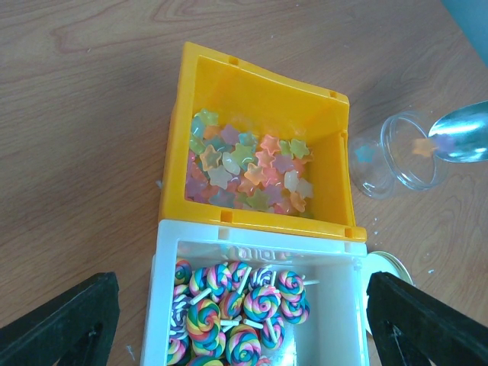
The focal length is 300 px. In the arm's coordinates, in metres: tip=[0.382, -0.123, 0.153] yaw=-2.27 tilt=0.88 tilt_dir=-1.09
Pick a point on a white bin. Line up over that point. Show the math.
White bin: pixel (258, 248)
Where the gripper would land: (169, 293)
Offset right in the image ≈ 0.038 m
Offset up in the image ≈ 0.024 m
Image right, in the arm's axes = (cos(yaw), sin(yaw)) = (cos(-2.27), sin(-2.27)) = (-0.644, -0.765)
Image up, in the arm's axes = (-sin(yaw), cos(yaw)) = (0.765, -0.644)
Move = offset right × image right + offset up × image up = 0.038 × (-0.644, -0.765) + 0.024 × (0.765, -0.644) = (-0.006, -0.045) m
Target = tip + move = (0.382, -0.123) + (-0.006, -0.045) = (0.376, -0.168) m
Distance to move = √((-0.006)² + (-0.045)²) = 0.045 m
Lined up before the move (within 0.02 m)? 0.045 ≥ 0.02, so no
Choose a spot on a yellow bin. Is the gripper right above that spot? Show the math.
Yellow bin: pixel (258, 84)
Where the gripper would land: (169, 293)
Offset right in the image ≈ 0.044 m
Offset up in the image ≈ 0.147 m
Image right, in the arm's axes = (cos(yaw), sin(yaw)) = (cos(-2.27), sin(-2.27)) = (-0.644, -0.765)
Image up, in the arm's axes = (-sin(yaw), cos(yaw)) = (0.765, -0.644)
Move = offset right × image right + offset up × image up = 0.044 × (-0.644, -0.765) + 0.147 × (0.765, -0.644) = (0.084, -0.128) m
Target = tip + move = (0.382, -0.123) + (0.084, -0.128) = (0.466, -0.251) m
Distance to move = √(0.084² + (-0.128)²) = 0.153 m
Lined up (within 0.02 m)? 0.153 ≥ 0.02, so no
